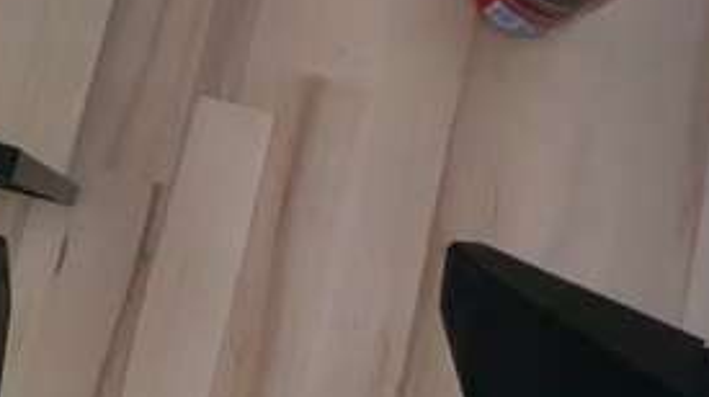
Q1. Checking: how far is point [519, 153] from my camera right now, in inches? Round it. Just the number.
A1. 19

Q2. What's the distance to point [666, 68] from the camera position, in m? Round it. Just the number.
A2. 0.49

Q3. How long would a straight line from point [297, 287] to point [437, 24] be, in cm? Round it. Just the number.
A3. 16

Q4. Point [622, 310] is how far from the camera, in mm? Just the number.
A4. 95

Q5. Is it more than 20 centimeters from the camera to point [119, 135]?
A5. yes

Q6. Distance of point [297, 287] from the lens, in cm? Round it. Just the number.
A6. 44

